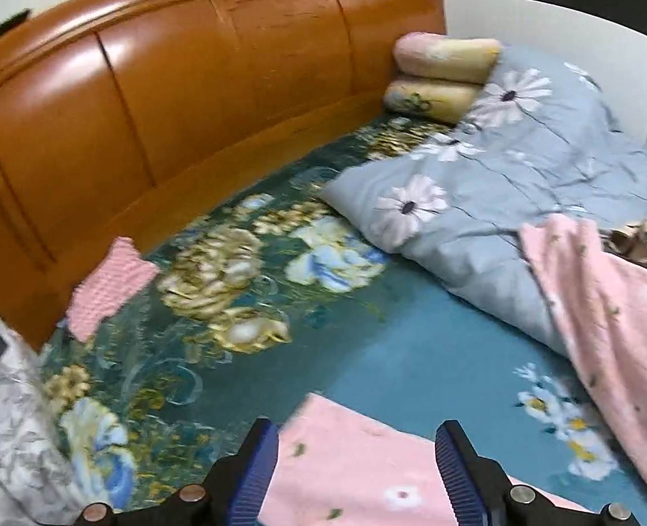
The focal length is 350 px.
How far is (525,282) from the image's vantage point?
1.419ft

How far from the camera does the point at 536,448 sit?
30.4 centimetres

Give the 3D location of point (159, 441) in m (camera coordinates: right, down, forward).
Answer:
(-0.219, 0.218, 0.373)

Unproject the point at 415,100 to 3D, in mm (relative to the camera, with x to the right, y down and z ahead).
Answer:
(256, -496, 938)

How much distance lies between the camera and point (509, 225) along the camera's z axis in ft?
1.681

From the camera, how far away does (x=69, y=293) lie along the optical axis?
56.8 centimetres

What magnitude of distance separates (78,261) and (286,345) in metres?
0.464

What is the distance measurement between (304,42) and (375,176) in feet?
1.343

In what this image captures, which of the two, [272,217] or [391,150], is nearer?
[272,217]

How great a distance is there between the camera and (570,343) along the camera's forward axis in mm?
361

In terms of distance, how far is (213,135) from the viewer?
68.9 cm

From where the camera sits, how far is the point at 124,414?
40.6cm

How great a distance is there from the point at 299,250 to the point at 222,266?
14.2 cm

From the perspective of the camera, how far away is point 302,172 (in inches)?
32.82

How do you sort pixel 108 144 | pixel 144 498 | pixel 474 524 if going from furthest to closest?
pixel 108 144 → pixel 144 498 → pixel 474 524

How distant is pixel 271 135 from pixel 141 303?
18.83 inches

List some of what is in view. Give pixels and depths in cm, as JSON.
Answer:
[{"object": "orange wooden headboard", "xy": [166, 106], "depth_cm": 58.0}, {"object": "grey daisy-print quilt", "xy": [506, 174], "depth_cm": 58.7}, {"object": "pink fleece garment", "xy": [393, 525], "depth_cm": 26.0}, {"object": "teal floral blanket", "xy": [257, 298], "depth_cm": 54.3}]
